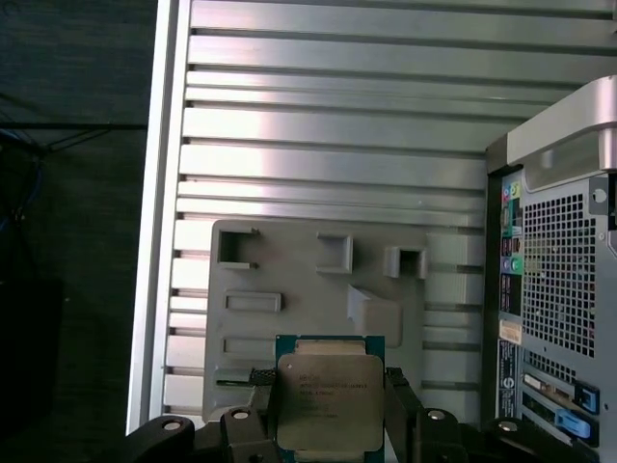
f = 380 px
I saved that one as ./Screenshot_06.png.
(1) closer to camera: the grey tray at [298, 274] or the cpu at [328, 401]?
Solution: The cpu.
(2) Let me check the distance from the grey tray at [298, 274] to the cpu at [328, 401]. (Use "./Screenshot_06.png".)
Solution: 9.4 inches.
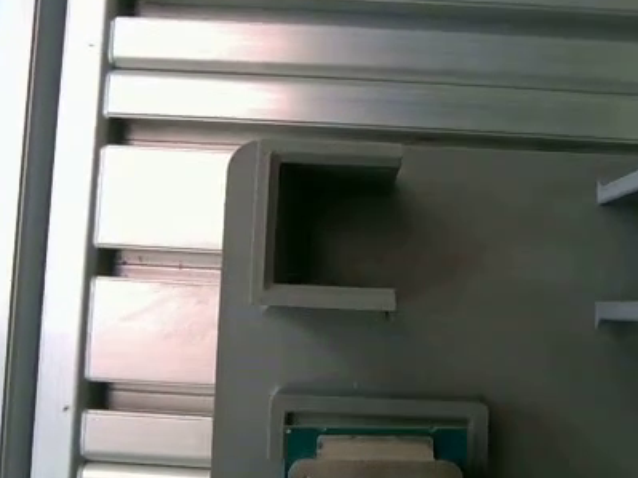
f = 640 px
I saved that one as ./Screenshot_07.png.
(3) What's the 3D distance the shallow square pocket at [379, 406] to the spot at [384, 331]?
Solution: 0.9 inches.
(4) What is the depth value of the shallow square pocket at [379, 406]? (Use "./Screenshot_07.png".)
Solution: 6.6 inches.
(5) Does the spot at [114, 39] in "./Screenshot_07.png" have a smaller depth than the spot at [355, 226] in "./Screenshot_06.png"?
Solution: Yes.
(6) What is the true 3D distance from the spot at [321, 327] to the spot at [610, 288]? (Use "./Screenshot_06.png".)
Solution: 9.3 inches.
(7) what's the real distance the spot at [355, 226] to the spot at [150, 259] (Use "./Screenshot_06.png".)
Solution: 8.5 inches.
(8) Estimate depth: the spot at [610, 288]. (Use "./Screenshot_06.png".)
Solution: 9.2 inches.
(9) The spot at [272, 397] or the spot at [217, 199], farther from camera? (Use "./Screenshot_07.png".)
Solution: The spot at [217, 199].
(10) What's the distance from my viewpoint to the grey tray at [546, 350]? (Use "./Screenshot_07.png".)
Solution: 7.0 inches.
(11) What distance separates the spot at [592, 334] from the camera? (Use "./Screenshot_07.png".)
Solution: 7.0 inches.
